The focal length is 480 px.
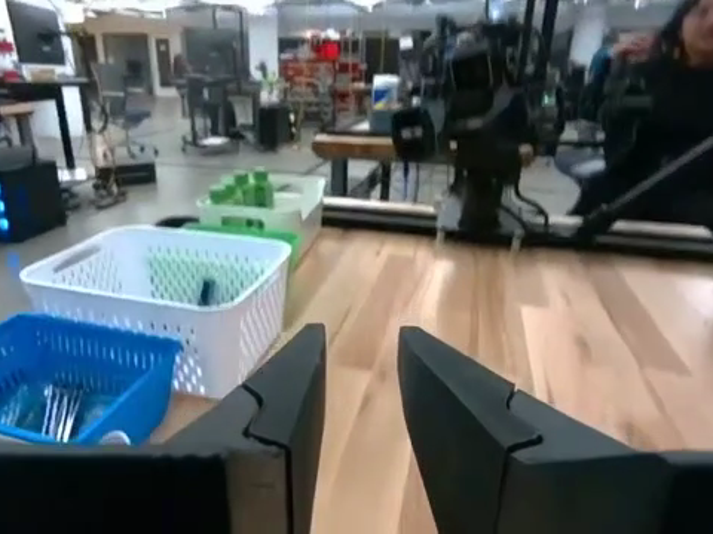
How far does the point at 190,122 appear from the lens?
4.736 metres

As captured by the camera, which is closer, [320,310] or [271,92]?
[320,310]

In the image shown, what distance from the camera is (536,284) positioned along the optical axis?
1.995 ft

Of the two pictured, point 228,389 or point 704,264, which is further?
point 704,264

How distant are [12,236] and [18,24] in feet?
5.732

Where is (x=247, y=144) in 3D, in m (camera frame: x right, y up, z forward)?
(-1.139, 1.270, 4.918)

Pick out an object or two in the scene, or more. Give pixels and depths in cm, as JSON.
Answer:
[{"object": "table", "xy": [614, 341], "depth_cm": 48.2}]

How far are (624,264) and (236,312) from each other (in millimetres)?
561

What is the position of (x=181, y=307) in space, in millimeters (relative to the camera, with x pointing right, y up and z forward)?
(-122, -29, 328)

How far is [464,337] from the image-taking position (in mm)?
479

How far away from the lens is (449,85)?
563 millimetres

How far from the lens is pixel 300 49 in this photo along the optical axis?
4.402 meters

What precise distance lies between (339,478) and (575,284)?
43.0 centimetres

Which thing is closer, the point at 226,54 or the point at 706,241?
the point at 706,241

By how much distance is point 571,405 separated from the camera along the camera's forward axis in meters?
0.387

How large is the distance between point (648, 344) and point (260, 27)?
15.506ft

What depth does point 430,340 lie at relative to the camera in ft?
0.317

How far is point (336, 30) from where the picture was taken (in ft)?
13.933
